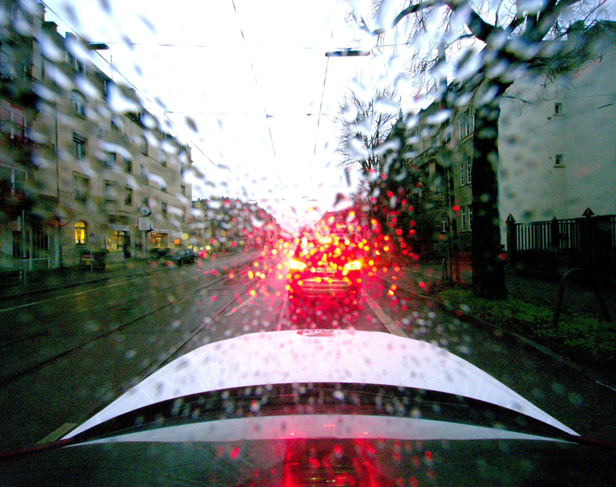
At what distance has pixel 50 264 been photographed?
54.0ft

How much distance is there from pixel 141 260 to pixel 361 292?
26.9m

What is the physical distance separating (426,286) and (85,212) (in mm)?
25535

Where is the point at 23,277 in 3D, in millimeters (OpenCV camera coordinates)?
(-15155, 1840, 12101)

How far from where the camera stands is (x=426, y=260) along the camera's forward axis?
53.0ft

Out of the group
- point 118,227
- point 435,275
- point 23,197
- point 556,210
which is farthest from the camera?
point 118,227

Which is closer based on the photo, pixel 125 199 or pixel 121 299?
pixel 121 299

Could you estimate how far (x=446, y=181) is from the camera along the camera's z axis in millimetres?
6580

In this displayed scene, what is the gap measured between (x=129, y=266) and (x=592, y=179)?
34458mm

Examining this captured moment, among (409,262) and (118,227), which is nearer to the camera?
(409,262)

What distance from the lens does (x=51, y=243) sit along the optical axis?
1651 cm

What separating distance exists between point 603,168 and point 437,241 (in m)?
10.9

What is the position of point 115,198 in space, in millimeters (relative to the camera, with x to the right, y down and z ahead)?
(-17989, -3914, 21098)

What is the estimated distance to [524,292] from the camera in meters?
5.57

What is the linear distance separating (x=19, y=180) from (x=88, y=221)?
15.4 feet

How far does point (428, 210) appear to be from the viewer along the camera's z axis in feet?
72.2

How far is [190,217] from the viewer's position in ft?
124

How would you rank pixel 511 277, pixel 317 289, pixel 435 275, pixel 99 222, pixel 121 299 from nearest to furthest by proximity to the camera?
1. pixel 317 289
2. pixel 121 299
3. pixel 511 277
4. pixel 435 275
5. pixel 99 222

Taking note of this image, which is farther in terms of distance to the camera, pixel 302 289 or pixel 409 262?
pixel 409 262

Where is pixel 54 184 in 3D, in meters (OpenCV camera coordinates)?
(-18.59, -4.09, 16.62)

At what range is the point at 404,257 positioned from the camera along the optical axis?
64.7 feet

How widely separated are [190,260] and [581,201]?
31.2 metres

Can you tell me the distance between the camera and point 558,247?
908 cm
